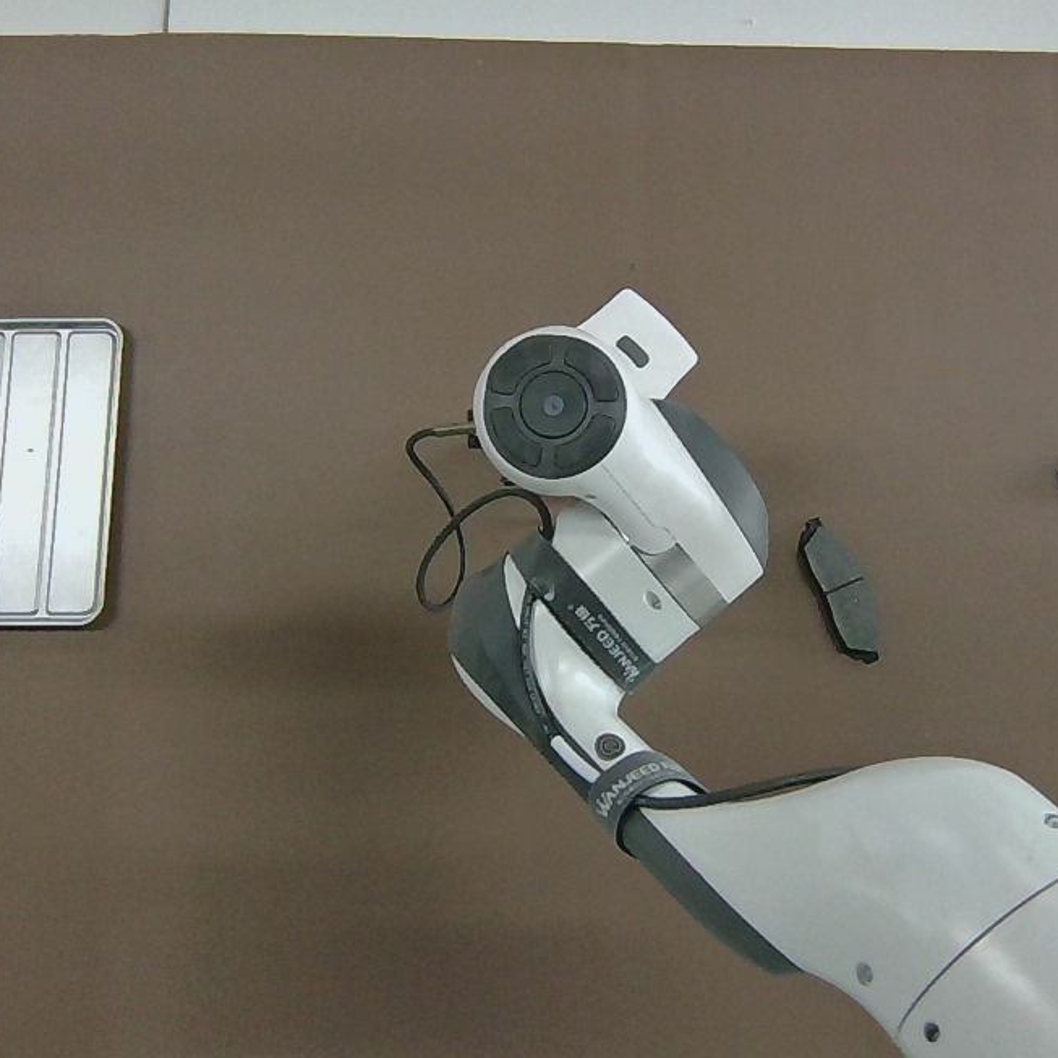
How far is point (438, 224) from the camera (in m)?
0.903
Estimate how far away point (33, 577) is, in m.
0.853
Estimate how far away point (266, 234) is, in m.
0.900
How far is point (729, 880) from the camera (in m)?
0.465
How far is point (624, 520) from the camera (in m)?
0.549
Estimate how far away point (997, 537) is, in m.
0.882
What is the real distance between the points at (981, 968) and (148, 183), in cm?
83.5
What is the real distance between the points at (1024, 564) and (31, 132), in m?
0.885
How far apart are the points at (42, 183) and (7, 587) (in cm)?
32.9
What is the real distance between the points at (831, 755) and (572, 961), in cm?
24.8
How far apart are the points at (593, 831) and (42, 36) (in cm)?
79.6
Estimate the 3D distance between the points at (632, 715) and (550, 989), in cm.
20.8
